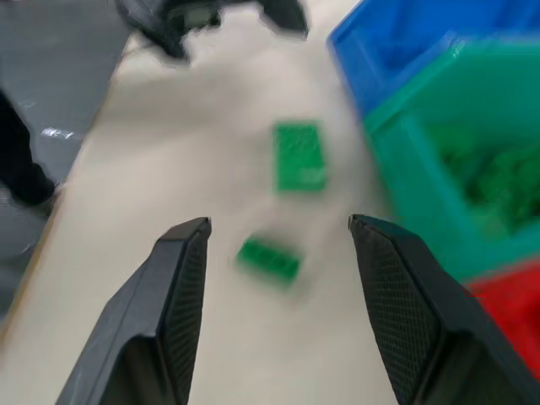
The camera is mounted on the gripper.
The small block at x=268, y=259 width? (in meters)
0.015 meters
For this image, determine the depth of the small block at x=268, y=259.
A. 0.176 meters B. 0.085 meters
A.
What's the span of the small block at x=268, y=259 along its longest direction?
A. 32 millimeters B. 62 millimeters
A.
